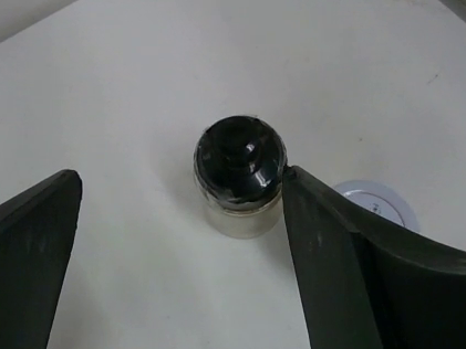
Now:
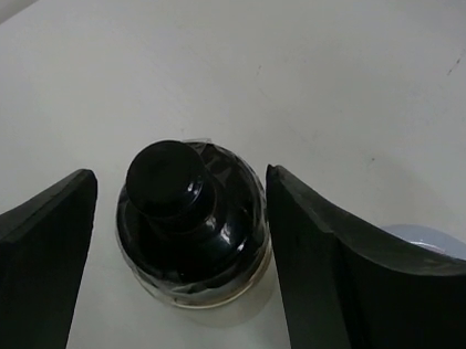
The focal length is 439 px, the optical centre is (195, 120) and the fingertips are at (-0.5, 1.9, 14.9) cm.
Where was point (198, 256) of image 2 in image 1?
[242, 185]
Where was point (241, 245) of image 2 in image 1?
[268, 181]
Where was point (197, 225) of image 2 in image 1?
[244, 166]
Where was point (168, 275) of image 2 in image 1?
[226, 191]
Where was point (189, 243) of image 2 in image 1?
[238, 175]
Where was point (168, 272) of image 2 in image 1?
[226, 189]
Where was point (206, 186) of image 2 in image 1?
[256, 146]
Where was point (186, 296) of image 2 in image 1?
[232, 205]
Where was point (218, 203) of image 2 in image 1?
[259, 156]
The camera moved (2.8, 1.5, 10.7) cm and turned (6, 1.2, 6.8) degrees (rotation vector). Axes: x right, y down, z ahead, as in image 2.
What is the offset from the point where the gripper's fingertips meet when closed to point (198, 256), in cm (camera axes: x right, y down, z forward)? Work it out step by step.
In image 1: (242, 185)
Lens distortion: small
Corrected for the turn = (242, 185) rotated by (-6, -1.2, -6.8) degrees = (244, 227)
Disparity in x = 244 − 198 = 46 px
Pixels from centre = 244 − 195 = 49 px
Depth = (focal length × move right − pixels from centre × move ahead) ÷ disparity = (439 × 2.8 − 49 × 10.7) ÷ 46 = (1229.2 − 524.3) ÷ 46 = 704.9 ÷ 46 = 15.3 cm
Right of the camera = (x − centre x) × depth ÷ focal length = (198 − 195) × 15.3 ÷ 439 = 0.1 cm
Down from the camera = (y − centre y) × depth ÷ focal length = (256 − 120) × 15.3 ÷ 439 = 4.7 cm
Offset = (right, down, depth) − fingertips = (0.1, 4.7, 15.3) − (-0.5, 1.9, 14.9) = (0.6, 2.8, 0.4) cm
If I closed now, would that point be between the fingertips? no
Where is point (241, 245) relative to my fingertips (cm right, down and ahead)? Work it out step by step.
In image 1: (268, 181)
Lens distortion: small
Corrected for the turn = (268, 181) rotated by (-6, -1.2, -6.8) degrees = (269, 220)
Disparity in x = 269 − 241 = 28 px
Pixels from centre = 269 − 195 = 74 px
Depth = (focal length × move right − pixels from centre × move ahead) ÷ disparity = (439 × 2.8 − 74 × 10.7) ÷ 28 = (1229.2 − 791.8) ÷ 28 = 437.4 ÷ 28 = 15.6 cm
Right of the camera = (x − centre x) × depth ÷ focal length = (241 − 195) × 15.6 ÷ 439 = 1.6 cm
Down from the camera = (y − centre y) × depth ÷ focal length = (245 − 120) × 15.6 ÷ 439 = 4.4 cm
Offset = (right, down, depth) − fingertips = (1.6, 4.4, 15.6) − (-0.5, 1.9, 14.9) = (2.1, 2.5, 0.7) cm
If I closed now, would that point be between the fingertips? no
